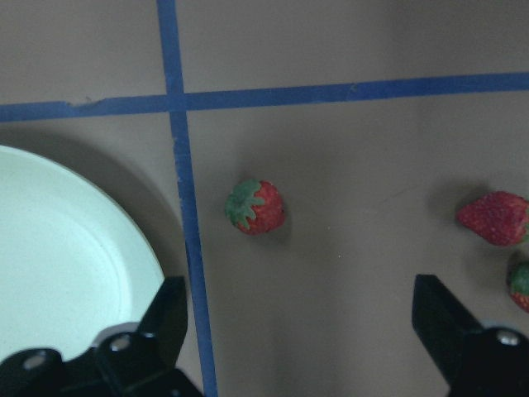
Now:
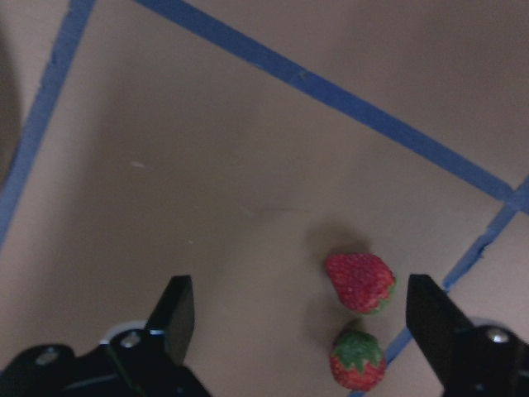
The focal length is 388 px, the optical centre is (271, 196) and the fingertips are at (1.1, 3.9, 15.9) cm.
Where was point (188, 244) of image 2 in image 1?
[339, 259]
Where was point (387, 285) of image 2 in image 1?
[524, 210]
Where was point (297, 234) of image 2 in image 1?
[420, 208]
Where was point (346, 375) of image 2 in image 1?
out of view
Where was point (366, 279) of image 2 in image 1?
[502, 214]
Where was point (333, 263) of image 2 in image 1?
[465, 215]
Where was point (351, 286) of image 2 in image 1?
[492, 226]
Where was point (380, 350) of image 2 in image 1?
out of view
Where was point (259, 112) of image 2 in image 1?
[336, 134]
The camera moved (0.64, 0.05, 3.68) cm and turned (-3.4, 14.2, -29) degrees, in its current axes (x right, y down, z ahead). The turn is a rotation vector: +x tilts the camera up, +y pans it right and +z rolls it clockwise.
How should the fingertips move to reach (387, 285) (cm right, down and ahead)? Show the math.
In image 1: (524, 210)
Lens distortion: small
With the camera's turn undone = (524, 210) rotated by (3.4, -14.2, 29) degrees = (379, 272)
Disparity in y = 272 − 285 = -13 px
Pixels from centre = 272 − 196 = 76 px
Depth = (focal length × move down − pixels from centre × move ahead) / disparity = (388 × 0.05 − 76 × 3.68) / (-13) = (19.4 − 279.68) / (-13) = -260.28 / (-13) = 20.0 cm
Right of the camera = (x − centre x) × depth / focal length = (387 − 271) × 20.0 / 388 = 6.0 cm
Down from the camera = (y − centre y) × depth / focal length = (285 − 196) × 20.0 / 388 = 4.6 cm
From the fingertips = (right, down, depth) − fingertips = (6.0, 4.6, 20.0) − (1.1, 3.9, 15.9) = (4.9, 0.7, 4.1) cm
Between the fingers? no
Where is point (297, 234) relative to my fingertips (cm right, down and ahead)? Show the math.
In image 1: (420, 208)
Lens distortion: small
With the camera's turn undone = (420, 208) rotated by (3.4, -14.2, 29) degrees = (304, 229)
Disparity in x = 304 − 297 = 7 px, too small to triangulate
Estimated depth ≈ 21.0 cm
Right of the camera = (x − centre x) × depth / focal length = (297 − 271) × 21.0 / 388 = 1.4 cm
Down from the camera = (y − centre y) × depth / focal length = (234 − 196) × 21.0 / 388 = 2.1 cm
From the fingertips = (right, down, depth) − fingertips = (1.4, 2.1, 21.0) − (1.1, 3.9, 15.9) = (0.3, -1.8, 5.1) cm
Between the fingers? no
